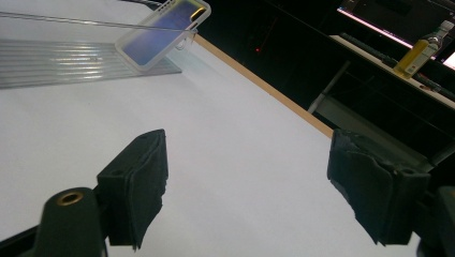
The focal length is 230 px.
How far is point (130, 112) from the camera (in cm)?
26.8
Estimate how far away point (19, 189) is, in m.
0.164
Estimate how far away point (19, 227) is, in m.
0.147
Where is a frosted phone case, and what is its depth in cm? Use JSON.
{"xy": [144, 45], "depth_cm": 34.4}
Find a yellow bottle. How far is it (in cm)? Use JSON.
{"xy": [428, 44], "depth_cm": 98.0}
